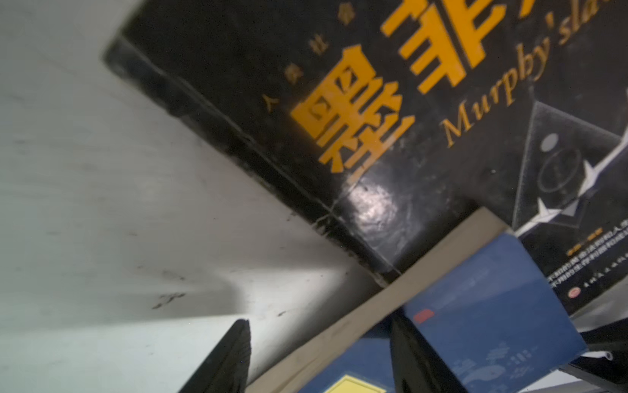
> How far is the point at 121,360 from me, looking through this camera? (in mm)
105 mm
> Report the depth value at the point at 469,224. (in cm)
9.2 cm
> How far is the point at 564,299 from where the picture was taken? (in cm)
13.2 cm
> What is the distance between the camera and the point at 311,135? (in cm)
6.8 cm
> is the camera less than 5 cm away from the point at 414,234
no
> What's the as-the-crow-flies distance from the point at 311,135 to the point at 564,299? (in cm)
16.2 cm
